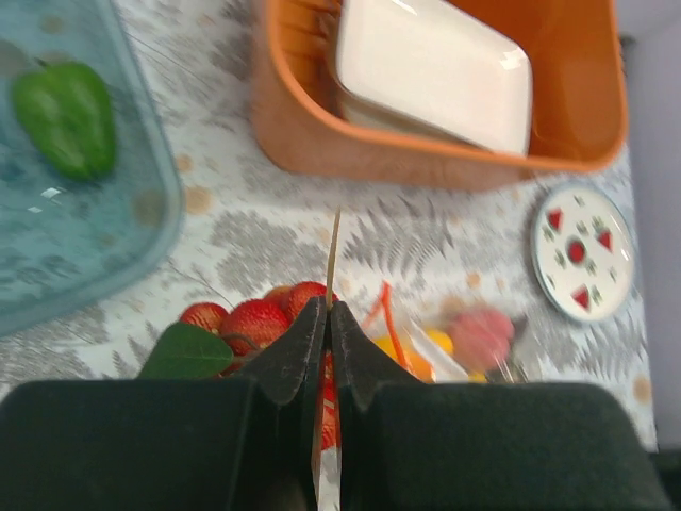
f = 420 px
Comparing how far point 265,114 and point 227,207 are from the camera, the nearer is point 265,114.
The vector from point 265,114 to point 537,299 has a length of 44.0 cm.
The distance separating point 227,207 and point 35,94 is roughly 18.1 cm.
The distance between the lens and point 218,163 is 43.4 cm.
The camera is separated from point 516,312 by 55.8 cm.
Of the pair point 537,299 and point 35,94, the one farther out is point 537,299.
In this image, the depth of point 434,308 is roughly 51.0 cm.
